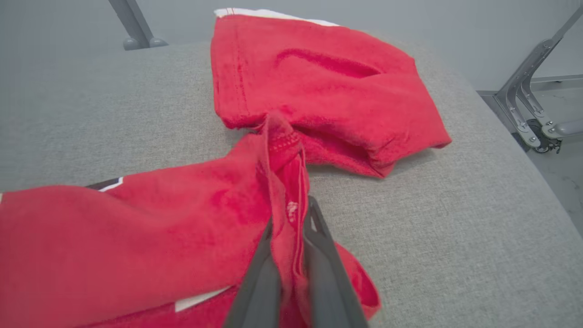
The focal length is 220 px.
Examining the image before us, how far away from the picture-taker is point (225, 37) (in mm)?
174

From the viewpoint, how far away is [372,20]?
19.94 inches

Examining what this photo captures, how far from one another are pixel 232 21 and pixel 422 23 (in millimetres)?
533

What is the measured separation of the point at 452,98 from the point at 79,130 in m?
0.348

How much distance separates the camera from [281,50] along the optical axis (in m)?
0.167

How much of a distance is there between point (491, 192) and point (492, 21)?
1.976 feet

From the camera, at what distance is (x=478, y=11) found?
19.01 inches

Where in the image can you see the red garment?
(137, 228)

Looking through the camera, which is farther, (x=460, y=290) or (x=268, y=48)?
(x=268, y=48)

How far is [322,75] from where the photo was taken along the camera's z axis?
0.536 feet

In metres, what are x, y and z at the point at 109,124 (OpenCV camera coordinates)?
(-0.156, -0.049, 0.190)

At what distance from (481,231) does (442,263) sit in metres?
0.041

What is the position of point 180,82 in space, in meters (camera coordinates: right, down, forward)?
(-0.110, -0.100, 0.223)

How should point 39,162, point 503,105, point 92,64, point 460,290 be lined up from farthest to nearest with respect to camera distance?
point 503,105 > point 92,64 > point 39,162 > point 460,290

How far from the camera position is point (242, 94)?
0.159m

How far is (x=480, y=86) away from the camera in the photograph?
0.655 m

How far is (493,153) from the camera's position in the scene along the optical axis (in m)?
0.187

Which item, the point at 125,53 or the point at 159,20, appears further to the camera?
the point at 159,20
